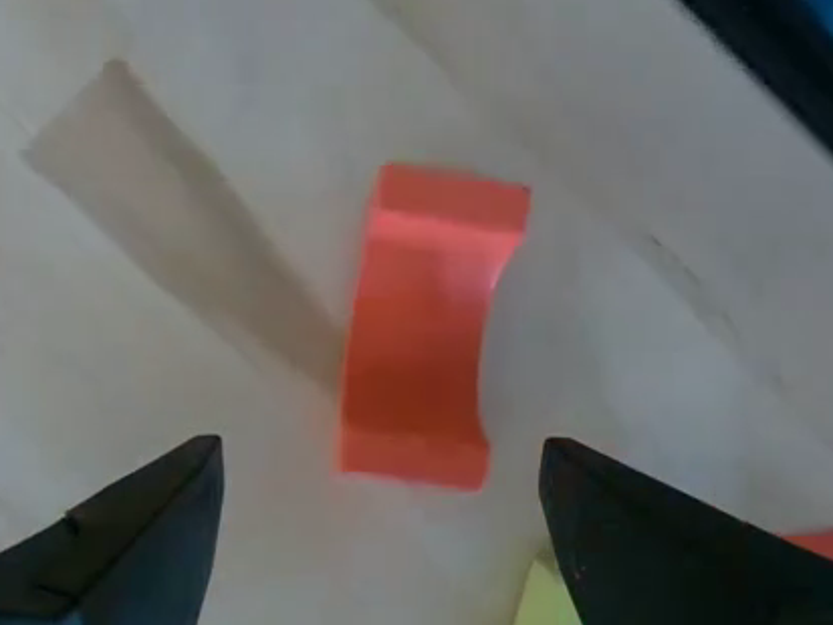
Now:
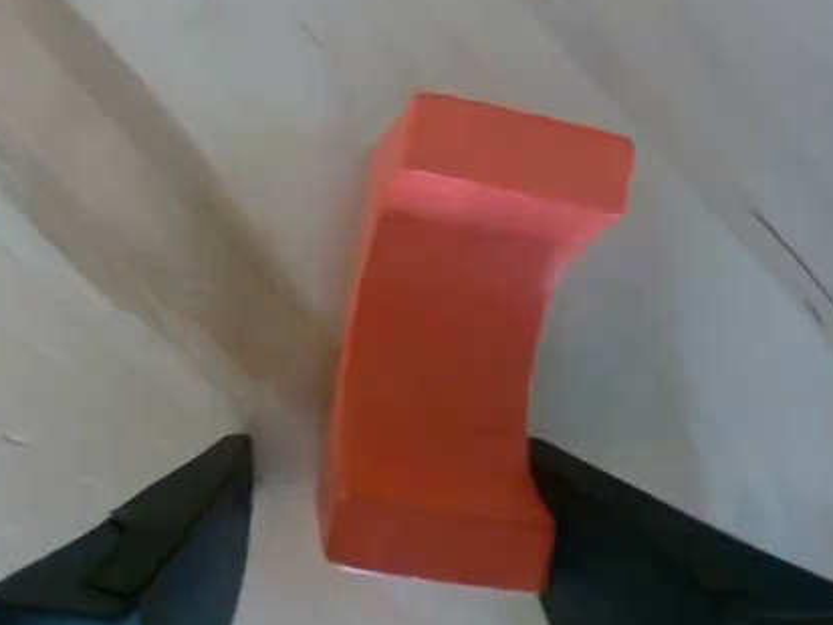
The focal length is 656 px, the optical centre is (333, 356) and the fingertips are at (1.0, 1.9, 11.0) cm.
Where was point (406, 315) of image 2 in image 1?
[390, 310]
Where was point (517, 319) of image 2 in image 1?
[466, 310]
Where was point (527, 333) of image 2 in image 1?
[475, 320]
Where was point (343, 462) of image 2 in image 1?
[347, 415]
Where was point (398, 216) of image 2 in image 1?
[383, 245]
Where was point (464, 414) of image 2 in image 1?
[433, 378]
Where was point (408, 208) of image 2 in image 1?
[389, 240]
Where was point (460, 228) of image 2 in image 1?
[425, 252]
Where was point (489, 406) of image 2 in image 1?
[450, 371]
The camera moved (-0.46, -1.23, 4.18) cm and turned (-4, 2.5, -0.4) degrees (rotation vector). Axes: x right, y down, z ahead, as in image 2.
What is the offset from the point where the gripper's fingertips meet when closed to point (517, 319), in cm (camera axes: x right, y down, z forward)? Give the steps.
Same point in image 1: (466, 310)
Lens distortion: small
Corrected for the turn = (466, 310) rotated by (4, -2.5, 0.4) degrees = (438, 265)
Disparity in x = 438 - 517 = -79 px
Pixels from centre = 438 - 333 = 105 px
Depth = (focal length * move right - pixels from centre * move ahead) / disparity = (656 * (-0.46) - 105 * 4.18) / (-79) = (-301.76 - 438.9) / (-79) = -740.66 / (-79) = 9.4 cm
Right of the camera = (x - centre x) * depth / focal length = (517 - 333) * 9.4 / 656 = 2.6 cm
Down from the camera = (y - centre y) * depth / focal length = (319 - 356) * 9.4 / 656 = -0.5 cm
From the fingertips = (right, down, depth) - fingertips = (2.6, -0.5, 9.4) - (1.0, 1.9, 11.0) = (1.6, -2.4, -1.6) cm
Between the fingers? no
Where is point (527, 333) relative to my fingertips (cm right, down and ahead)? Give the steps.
Same point in image 1: (475, 320)
Lens distortion: small
Corrected for the turn = (475, 320) rotated by (4, -2.5, 0.4) degrees = (446, 275)
Disparity in x = 446 - 527 = -81 px
Pixels from centre = 446 - 333 = 113 px
Depth = (focal length * move right - pixels from centre * move ahead) / disparity = (656 * (-0.46) - 113 * 4.18) / (-81) = (-301.76 - 472.34) / (-81) = -774.1 / (-81) = 9.6 cm
Right of the camera = (x - centre x) * depth / focal length = (527 - 333) * 9.6 / 656 = 2.8 cm
Down from the camera = (y - centre y) * depth / focal length = (333 - 356) * 9.6 / 656 = -0.3 cm
From the fingertips = (right, down, depth) - fingertips = (2.8, -0.3, 9.6) - (1.0, 1.9, 11.0) = (1.8, -2.2, -1.4) cm
Between the fingers? no
